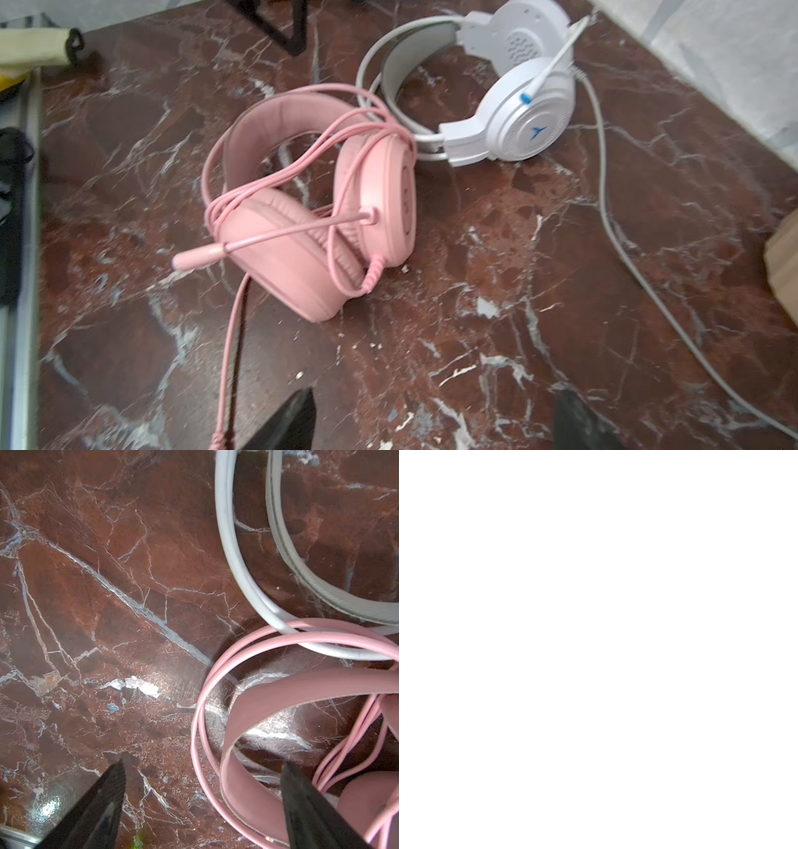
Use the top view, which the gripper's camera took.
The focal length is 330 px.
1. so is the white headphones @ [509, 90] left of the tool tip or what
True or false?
False
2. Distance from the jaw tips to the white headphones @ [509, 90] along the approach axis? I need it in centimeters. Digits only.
22.2
